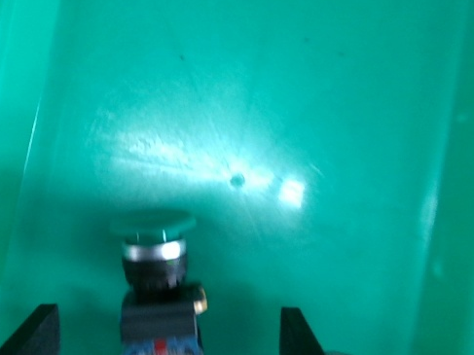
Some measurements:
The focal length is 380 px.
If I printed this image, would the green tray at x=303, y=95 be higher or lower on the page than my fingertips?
In the image, the green tray at x=303, y=95 appears higher than the fingertips.
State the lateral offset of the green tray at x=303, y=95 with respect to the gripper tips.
I'd say 66 mm to the right.
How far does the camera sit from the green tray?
196 mm from the camera.
